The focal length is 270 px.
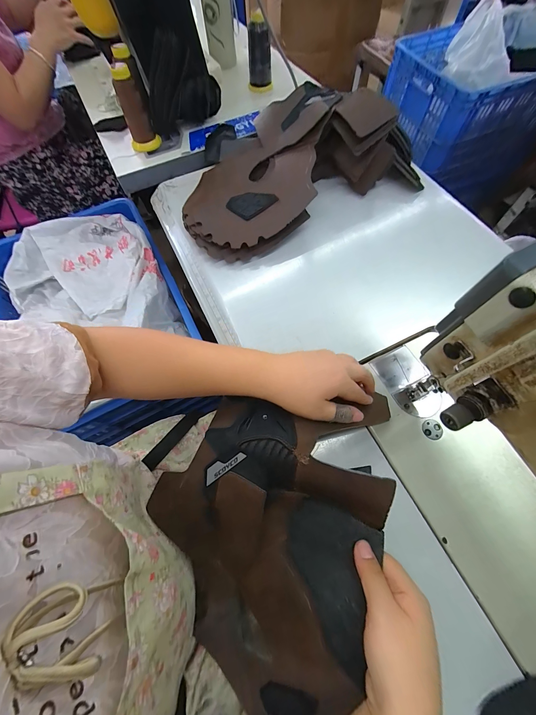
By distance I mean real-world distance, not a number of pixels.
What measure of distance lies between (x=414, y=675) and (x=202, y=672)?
30.6cm

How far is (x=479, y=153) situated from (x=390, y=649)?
58.68 inches

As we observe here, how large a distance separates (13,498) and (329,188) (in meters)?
0.619

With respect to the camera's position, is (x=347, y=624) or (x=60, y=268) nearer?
(x=347, y=624)

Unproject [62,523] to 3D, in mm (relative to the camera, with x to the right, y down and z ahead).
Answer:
(-151, 121, 197)

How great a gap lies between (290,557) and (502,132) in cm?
150.0

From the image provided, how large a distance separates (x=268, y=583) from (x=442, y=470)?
0.240 m

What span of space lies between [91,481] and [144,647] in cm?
12.0

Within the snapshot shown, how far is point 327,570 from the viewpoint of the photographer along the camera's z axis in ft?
0.885

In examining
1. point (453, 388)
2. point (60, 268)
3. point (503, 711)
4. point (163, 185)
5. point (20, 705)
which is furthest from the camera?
point (60, 268)

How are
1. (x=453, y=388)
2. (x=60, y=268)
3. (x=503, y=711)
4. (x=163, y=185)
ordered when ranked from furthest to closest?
(x=60, y=268), (x=163, y=185), (x=503, y=711), (x=453, y=388)

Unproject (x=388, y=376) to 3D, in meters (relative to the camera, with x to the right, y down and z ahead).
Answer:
(0.168, 0.026, 0.377)

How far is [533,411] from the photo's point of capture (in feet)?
0.656

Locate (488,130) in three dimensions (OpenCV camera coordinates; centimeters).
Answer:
(77.1, -79.2, 94.3)

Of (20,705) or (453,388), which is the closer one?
(20,705)

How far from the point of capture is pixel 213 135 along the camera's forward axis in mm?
557

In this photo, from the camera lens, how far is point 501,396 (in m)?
0.219

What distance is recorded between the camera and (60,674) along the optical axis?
0.146 metres

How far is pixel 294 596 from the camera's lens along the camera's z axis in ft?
0.896

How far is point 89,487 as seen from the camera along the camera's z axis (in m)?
0.218

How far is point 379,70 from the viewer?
1.364m

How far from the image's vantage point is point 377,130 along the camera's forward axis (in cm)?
44.3
